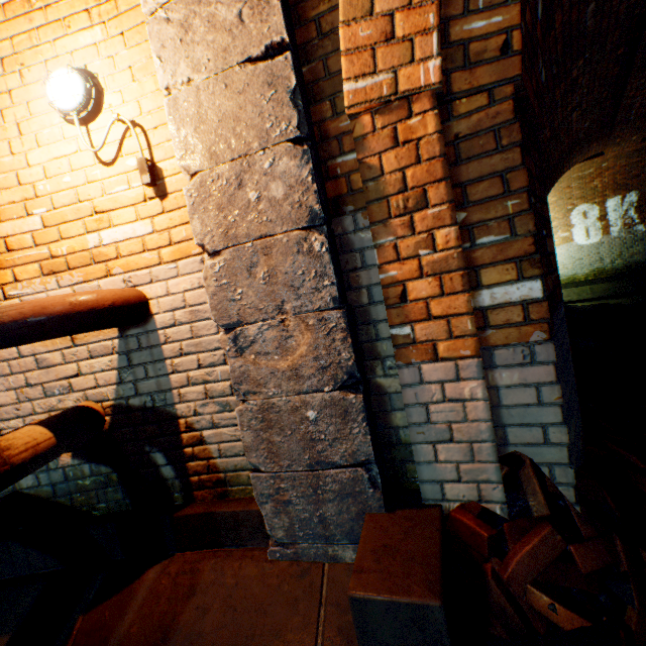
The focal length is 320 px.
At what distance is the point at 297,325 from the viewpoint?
153 cm

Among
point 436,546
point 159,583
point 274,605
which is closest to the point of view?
point 436,546

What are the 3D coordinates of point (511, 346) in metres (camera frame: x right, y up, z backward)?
(0.85, -0.11, -1.46)

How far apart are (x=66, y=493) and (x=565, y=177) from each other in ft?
52.0

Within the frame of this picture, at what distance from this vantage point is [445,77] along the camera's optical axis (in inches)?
53.9

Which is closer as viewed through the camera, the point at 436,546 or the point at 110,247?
the point at 436,546

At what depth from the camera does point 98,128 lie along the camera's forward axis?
1.86m

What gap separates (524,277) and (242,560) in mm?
2010

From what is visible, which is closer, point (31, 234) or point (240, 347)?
point (240, 347)

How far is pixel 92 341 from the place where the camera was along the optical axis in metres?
1.98

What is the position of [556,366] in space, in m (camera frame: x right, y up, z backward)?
(1.01, -0.19, -1.40)

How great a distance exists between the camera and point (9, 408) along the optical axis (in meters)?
2.04

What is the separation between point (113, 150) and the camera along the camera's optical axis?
1.86m

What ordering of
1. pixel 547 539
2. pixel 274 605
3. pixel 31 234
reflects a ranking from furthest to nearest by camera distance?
pixel 31 234
pixel 274 605
pixel 547 539

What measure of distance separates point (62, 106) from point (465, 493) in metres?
2.85

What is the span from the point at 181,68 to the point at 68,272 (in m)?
1.33

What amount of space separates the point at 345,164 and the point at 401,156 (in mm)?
301

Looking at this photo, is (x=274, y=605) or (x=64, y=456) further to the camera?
(x=64, y=456)

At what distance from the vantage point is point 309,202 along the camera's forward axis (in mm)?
1444

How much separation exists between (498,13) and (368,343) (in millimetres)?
1457

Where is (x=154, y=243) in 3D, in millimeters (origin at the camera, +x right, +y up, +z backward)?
(-978, 461, -1879)

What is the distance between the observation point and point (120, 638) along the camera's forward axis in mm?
1604

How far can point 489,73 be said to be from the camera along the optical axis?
52.0 inches
